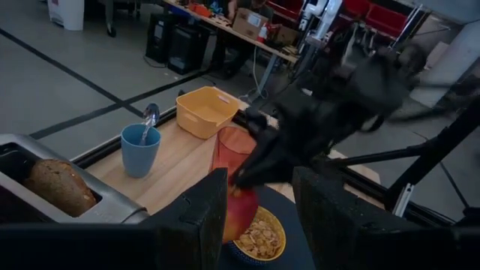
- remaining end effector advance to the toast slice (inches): 5
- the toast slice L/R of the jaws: left
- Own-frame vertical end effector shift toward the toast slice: down
